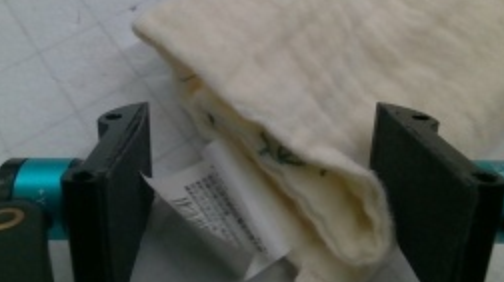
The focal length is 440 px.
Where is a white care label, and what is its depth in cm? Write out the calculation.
Position in the image: (215, 191)
Endpoints: (192, 166), (283, 257)
Apparent size = √((283 - 192)² + (257 - 166)²) = 129 px
Physical size ≈ 2.7 cm
Distance = focal length · physical size / apparent size = 440 · 2.7 / 129 = 9.2 cm
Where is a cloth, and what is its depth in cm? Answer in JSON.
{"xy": [427, 1], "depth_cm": 10.4}
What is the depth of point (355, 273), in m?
0.084
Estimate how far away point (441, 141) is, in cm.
7.4
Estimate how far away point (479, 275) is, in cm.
6.5
